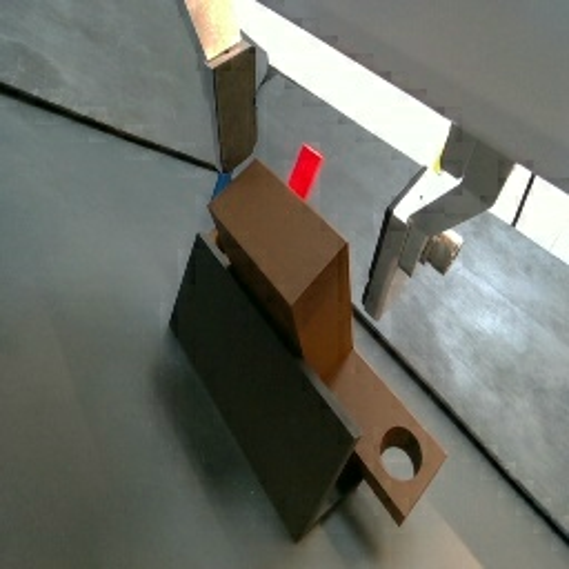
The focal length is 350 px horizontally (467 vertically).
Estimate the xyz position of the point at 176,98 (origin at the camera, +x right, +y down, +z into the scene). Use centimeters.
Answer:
(-14.0, -19.5, 47.9)

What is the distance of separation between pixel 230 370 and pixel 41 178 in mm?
195

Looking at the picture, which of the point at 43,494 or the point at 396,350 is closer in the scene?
the point at 43,494

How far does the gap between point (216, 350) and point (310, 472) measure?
2.70 inches

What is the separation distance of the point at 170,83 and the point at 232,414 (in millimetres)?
411

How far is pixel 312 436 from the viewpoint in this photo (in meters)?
0.15

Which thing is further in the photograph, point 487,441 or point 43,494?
point 487,441

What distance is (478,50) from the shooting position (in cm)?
5.5

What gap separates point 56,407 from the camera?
0.453ft

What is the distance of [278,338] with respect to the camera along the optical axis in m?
0.16

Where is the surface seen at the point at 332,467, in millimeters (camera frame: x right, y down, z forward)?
(22, 55, 140)

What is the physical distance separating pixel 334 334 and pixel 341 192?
0.33m

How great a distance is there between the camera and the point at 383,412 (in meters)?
0.17

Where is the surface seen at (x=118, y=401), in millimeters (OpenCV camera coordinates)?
(-71, 39, 155)

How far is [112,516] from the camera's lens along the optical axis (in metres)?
0.12

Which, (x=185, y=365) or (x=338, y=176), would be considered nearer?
(x=185, y=365)

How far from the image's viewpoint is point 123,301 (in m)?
0.21

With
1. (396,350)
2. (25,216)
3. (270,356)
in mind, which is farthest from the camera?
(396,350)

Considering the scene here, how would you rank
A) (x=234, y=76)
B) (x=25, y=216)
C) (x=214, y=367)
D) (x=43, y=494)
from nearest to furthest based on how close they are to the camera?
1. (x=43, y=494)
2. (x=234, y=76)
3. (x=214, y=367)
4. (x=25, y=216)

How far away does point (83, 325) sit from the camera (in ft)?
0.58

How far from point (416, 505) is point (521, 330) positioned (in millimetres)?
222

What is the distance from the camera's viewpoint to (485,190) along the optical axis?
0.09m

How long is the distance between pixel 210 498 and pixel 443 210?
121 millimetres
